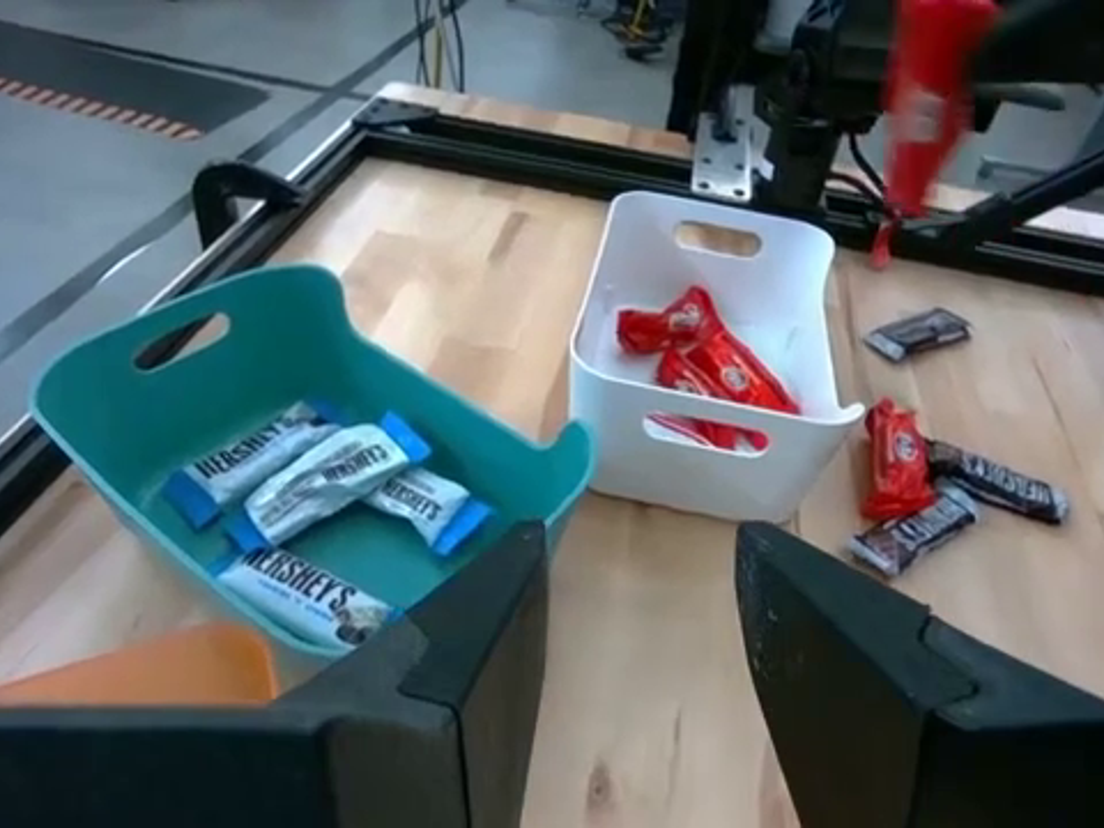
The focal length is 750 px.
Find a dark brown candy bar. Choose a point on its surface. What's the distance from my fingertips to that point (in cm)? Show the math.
Where the fingertips would meet: pixel (646, 551), depth ≈ 11.0 cm
Dark brown candy bar: pixel (997, 484), depth ≈ 41.3 cm
Ahead = object depth − fingertip depth = 41.3 − 11.0 = 30.3 cm
Right of the fingertips ≈ 22.4 cm
Down from the fingertips ≈ 1.6 cm
Total distance = √(ahead² + right² + down²) = √(30.3² + 22.4² + 1.6²) = 37.7 cm
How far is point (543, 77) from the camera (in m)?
3.234
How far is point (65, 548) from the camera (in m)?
0.324
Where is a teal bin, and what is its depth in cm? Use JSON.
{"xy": [134, 417], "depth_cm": 33.0}
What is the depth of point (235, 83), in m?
2.849
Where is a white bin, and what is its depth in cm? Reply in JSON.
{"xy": [746, 484], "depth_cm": 35.8}
